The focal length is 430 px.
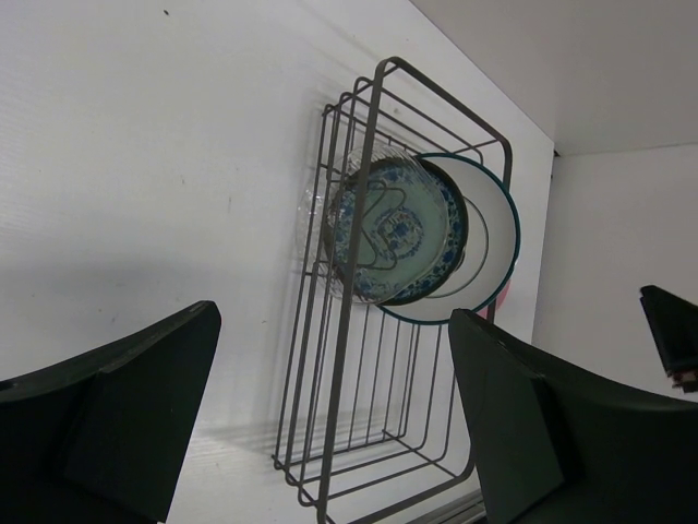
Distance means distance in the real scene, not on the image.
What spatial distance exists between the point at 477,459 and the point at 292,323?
1.108 feet

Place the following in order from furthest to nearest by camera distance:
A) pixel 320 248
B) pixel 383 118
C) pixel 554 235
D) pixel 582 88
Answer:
pixel 554 235 > pixel 582 88 > pixel 383 118 > pixel 320 248

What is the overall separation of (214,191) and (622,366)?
0.848m

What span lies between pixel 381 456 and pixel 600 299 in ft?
2.000

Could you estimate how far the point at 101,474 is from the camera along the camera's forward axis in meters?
0.082

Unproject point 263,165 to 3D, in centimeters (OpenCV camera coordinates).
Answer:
(-8.1, -9.5, 40.5)

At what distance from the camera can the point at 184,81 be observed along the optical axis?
1.140 ft

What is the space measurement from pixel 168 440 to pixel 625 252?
974 mm

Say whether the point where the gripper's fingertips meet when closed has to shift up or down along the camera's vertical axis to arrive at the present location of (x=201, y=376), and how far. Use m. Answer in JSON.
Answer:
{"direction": "down", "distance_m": 0.018}

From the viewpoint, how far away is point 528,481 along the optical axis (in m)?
0.083

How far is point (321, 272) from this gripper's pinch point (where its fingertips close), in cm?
30.8

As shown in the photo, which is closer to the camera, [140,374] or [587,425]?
[587,425]

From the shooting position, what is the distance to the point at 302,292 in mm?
439

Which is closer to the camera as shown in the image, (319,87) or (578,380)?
(578,380)

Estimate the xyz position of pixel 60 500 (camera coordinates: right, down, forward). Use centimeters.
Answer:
(-5.0, 4.0, 7.3)

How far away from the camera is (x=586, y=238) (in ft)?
3.018

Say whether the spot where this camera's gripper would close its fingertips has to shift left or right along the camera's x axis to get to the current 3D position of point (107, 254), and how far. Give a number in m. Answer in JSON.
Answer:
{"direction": "left", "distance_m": 0.173}

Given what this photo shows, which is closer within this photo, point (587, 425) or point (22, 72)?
point (587, 425)

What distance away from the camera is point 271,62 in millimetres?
404

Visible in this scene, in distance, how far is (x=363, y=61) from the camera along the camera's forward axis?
19.35 inches

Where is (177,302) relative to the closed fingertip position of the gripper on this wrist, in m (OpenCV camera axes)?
(-0.137, 0.014, 0.205)

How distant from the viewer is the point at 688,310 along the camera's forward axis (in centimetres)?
37.4

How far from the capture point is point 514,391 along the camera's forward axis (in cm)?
9.0

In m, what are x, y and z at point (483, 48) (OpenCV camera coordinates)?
(0.197, -0.317, 0.621)

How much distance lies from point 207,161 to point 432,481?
0.561 metres

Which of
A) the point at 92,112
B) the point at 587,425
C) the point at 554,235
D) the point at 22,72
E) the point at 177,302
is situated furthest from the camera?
the point at 554,235

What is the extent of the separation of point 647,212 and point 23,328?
1.005 metres
